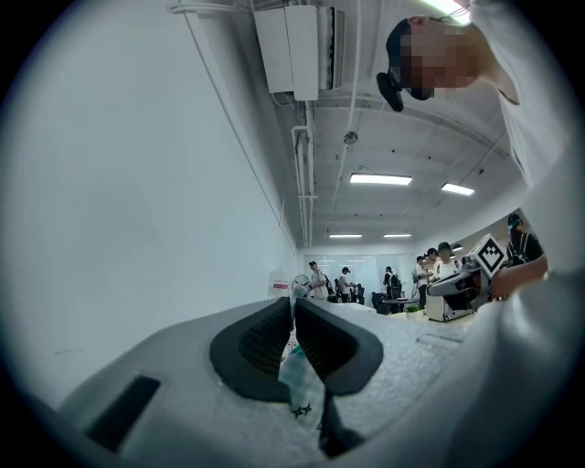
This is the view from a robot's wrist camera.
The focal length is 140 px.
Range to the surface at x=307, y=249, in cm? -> 535.0 centimetres.
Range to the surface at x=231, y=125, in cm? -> The surface at x=231, y=125 sits about 84.1 centimetres away.
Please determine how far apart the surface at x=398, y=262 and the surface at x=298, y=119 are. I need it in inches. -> Around 232.7 inches, point to point.
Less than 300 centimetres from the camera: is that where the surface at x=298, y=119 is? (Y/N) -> Y
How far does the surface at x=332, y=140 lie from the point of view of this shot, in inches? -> Approximately 95.1 inches.
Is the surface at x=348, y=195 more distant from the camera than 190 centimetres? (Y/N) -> Y
